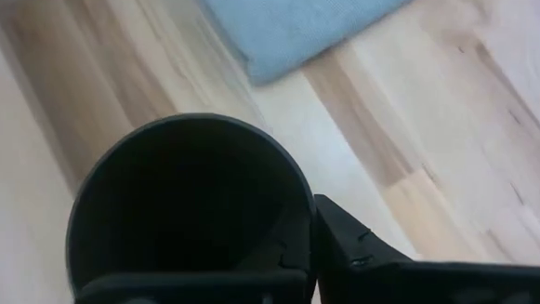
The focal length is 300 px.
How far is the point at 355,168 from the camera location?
220 mm

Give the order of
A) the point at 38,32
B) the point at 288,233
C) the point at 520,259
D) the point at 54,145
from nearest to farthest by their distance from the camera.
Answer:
1. the point at 288,233
2. the point at 54,145
3. the point at 520,259
4. the point at 38,32

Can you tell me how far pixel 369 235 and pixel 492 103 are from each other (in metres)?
0.215

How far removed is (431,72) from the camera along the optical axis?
8.94 inches

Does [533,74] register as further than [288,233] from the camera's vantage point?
Yes

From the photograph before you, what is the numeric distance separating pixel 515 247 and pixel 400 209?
8.6 centimetres

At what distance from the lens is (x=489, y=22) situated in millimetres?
230

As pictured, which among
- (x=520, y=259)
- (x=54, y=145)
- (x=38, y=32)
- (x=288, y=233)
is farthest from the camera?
(x=38, y=32)

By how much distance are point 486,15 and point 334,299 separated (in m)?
0.262

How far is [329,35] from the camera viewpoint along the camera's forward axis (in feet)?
0.721

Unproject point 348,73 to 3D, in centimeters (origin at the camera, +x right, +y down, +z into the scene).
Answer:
(5.9, -5.9, 22.9)

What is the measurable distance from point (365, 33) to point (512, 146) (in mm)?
137

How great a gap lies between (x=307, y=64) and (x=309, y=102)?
0.030 m

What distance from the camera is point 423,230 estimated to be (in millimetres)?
214

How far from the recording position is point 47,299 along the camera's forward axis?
17.5cm

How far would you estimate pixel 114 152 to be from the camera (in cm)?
11.1

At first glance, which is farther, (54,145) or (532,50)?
(532,50)

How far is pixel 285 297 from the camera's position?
0.037 m

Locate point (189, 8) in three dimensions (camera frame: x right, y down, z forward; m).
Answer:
(-0.064, -0.113, 0.239)

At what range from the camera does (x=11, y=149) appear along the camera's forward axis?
7.29 inches

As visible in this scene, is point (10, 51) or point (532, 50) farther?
point (532, 50)

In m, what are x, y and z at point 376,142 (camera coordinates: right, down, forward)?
(0.079, -0.007, 0.222)
